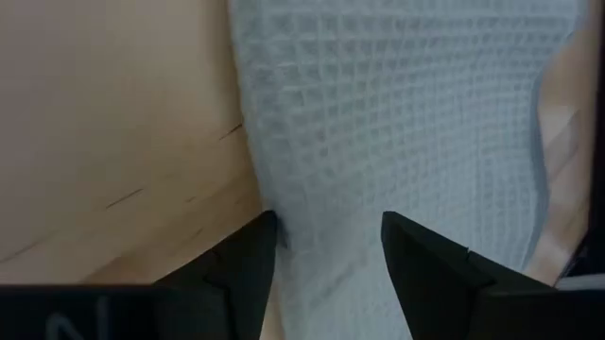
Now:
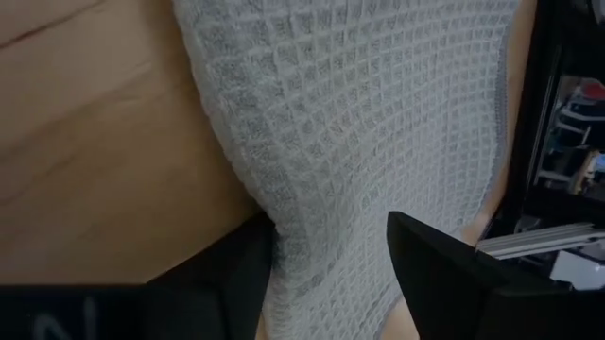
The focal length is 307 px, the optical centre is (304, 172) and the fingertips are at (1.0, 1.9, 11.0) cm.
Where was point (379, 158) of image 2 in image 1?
[401, 194]
